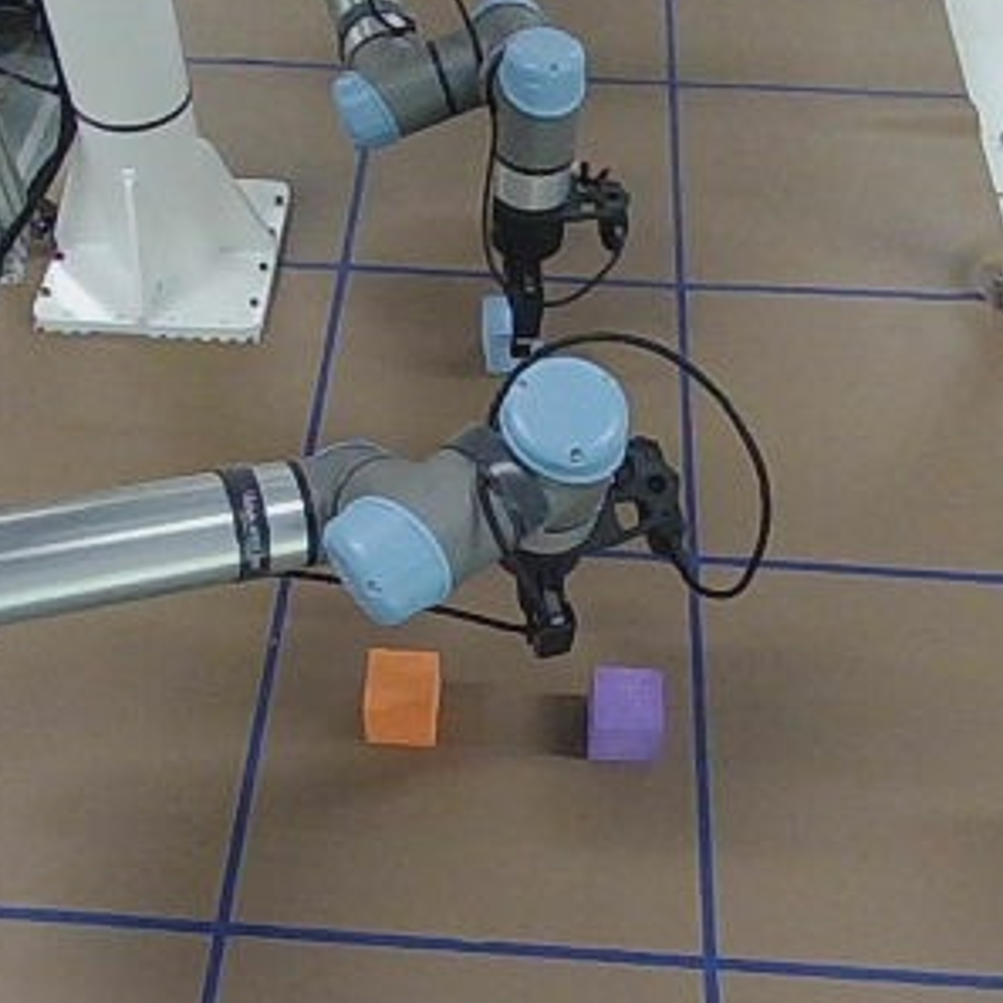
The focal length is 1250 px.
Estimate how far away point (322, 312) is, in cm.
143.6
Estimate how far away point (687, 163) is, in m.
1.59
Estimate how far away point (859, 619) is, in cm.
119.3
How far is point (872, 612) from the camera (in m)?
1.20
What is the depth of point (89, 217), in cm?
142.2
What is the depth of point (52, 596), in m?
0.77
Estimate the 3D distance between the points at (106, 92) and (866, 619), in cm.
90.3
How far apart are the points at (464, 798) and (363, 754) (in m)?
0.10
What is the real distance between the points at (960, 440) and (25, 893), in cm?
102.2
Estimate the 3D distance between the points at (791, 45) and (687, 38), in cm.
14.5
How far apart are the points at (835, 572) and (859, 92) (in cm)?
81.1
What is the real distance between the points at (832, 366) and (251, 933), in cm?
87.2
